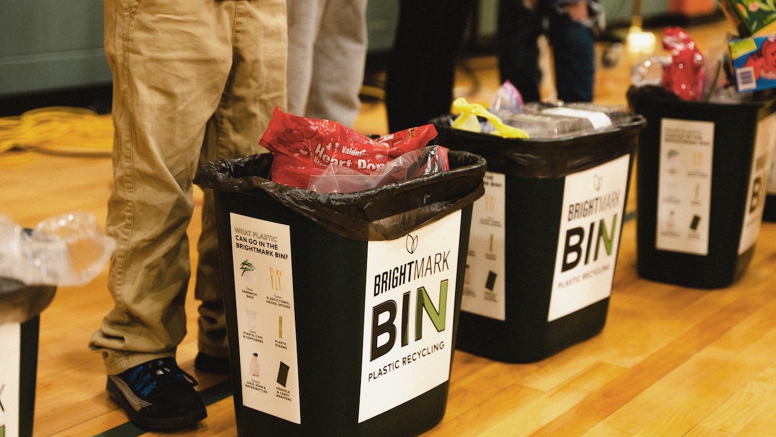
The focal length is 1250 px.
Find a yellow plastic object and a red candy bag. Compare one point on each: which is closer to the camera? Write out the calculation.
Yellow plastic object: at (485, 114), depth ≈ 202.1 cm
Red candy bag: at (330, 146), depth ≈ 176.8 cm
Depths: 176.8 < 202.1
Answer: red candy bag
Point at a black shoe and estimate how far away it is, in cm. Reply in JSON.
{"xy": [158, 395], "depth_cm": 186.0}
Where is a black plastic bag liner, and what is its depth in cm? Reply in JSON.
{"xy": [364, 204], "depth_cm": 164.2}
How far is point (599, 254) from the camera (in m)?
2.17
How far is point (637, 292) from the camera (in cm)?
251.0
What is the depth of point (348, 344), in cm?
169.8
